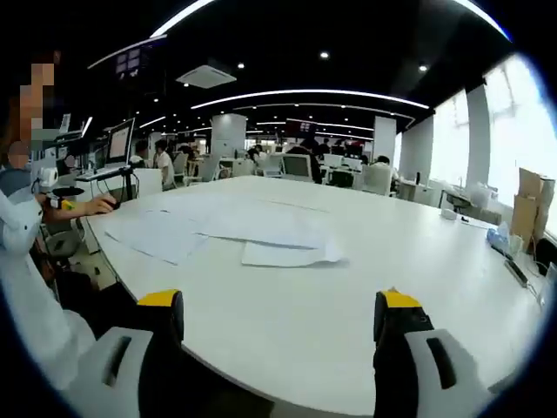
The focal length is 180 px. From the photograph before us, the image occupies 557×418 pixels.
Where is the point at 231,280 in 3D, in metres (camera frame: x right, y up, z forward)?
(-0.071, -0.106, 0.259)

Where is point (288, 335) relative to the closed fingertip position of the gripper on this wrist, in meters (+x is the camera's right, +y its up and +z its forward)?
(0.000, -0.085, 0.045)

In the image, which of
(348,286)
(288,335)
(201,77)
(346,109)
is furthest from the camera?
(346,109)

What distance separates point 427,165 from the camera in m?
3.411

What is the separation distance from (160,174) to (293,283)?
100.28 inches

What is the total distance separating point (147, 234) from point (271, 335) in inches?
14.53

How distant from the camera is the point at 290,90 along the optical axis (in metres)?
3.783

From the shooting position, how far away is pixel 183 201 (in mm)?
625

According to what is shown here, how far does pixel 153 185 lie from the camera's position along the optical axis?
1997 mm

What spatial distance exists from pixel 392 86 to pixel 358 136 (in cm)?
241.2

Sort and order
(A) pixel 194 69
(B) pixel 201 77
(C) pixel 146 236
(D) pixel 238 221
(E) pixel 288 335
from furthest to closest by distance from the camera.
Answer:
1. (B) pixel 201 77
2. (A) pixel 194 69
3. (D) pixel 238 221
4. (C) pixel 146 236
5. (E) pixel 288 335

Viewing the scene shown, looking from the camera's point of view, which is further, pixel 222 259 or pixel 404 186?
pixel 404 186

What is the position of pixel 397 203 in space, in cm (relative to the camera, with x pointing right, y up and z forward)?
(66.5, 4.6, 87.4)

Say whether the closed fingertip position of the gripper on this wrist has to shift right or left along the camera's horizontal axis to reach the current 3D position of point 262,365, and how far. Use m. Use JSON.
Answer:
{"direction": "left", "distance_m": 0.027}

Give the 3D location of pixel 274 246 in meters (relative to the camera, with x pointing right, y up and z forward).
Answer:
(-0.008, -0.071, 0.372)

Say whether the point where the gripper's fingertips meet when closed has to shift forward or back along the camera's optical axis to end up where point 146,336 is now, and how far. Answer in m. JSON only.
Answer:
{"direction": "back", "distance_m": 0.077}

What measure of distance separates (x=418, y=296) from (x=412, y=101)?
4612 mm

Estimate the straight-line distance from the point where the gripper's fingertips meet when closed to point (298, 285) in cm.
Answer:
14.5

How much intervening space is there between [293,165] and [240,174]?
5.878 ft

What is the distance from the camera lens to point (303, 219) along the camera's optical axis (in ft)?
1.737

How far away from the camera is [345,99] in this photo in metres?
4.342

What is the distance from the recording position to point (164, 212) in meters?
0.511

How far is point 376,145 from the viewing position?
4893mm

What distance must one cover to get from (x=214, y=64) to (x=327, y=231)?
11.254ft

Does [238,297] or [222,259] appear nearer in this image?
[238,297]

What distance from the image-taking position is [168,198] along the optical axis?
664 millimetres

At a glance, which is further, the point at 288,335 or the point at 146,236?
the point at 146,236
